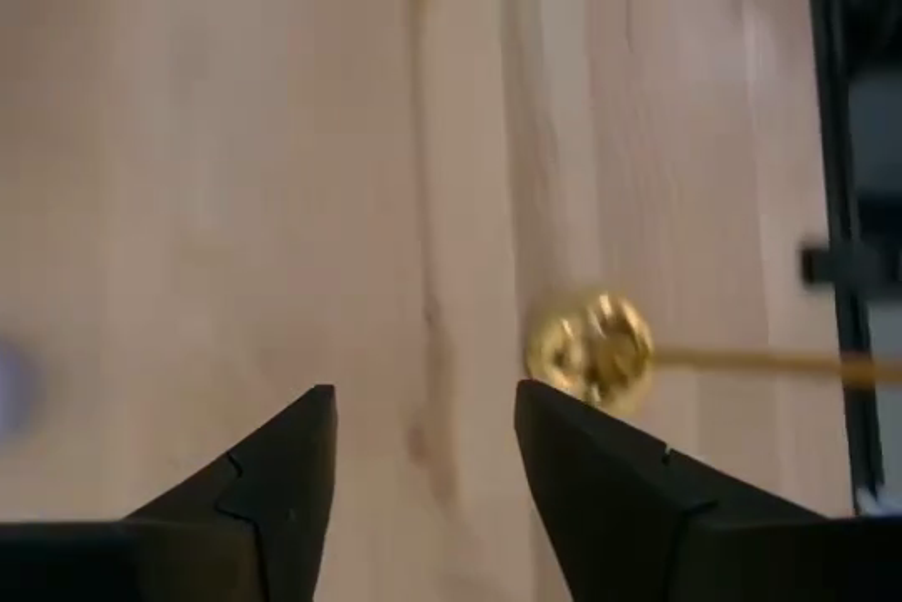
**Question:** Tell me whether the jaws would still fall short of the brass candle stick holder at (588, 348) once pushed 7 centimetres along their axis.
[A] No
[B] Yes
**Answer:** [B]

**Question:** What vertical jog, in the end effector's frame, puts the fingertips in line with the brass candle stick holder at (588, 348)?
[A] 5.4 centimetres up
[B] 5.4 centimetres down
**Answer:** [B]

